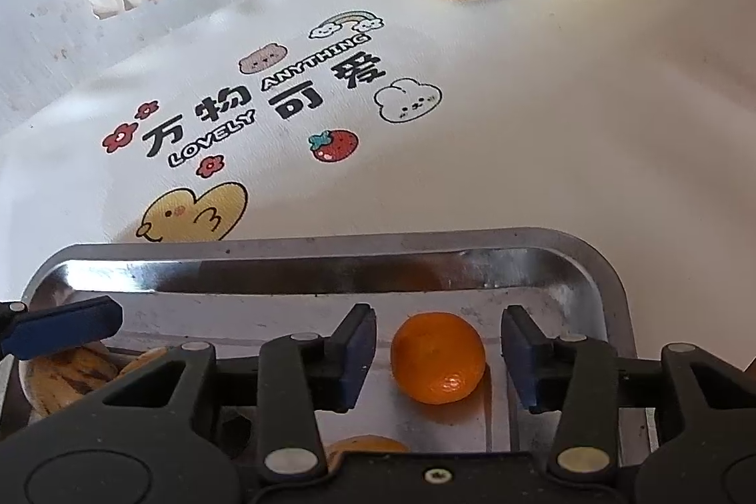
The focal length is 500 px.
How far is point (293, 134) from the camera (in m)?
0.294
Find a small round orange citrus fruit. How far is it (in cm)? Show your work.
Pixel: (438, 353)
Opposite edges: (391, 358), (485, 358)
Apparent size = 485 - 391 = 94 px
Real size: about 3.3 cm
Distance = focal length * real size / apparent size = 500 * 3.3 / 94 = 17.6 cm
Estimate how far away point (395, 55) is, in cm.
33.4
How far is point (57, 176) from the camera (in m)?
0.300
